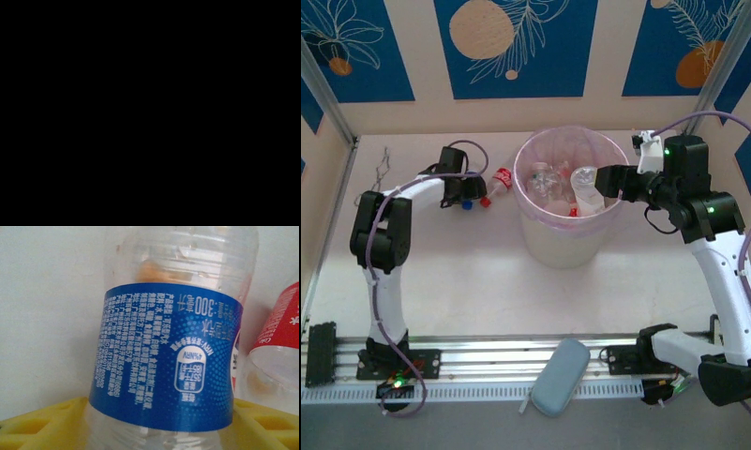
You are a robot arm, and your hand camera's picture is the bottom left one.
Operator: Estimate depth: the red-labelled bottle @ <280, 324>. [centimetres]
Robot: 10.5 centimeters.
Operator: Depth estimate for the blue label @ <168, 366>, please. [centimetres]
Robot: 6.0 centimeters.
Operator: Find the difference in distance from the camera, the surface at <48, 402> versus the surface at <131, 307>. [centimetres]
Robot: 2.8 centimeters.
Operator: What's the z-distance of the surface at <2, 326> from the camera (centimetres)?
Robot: 9.0 centimeters.
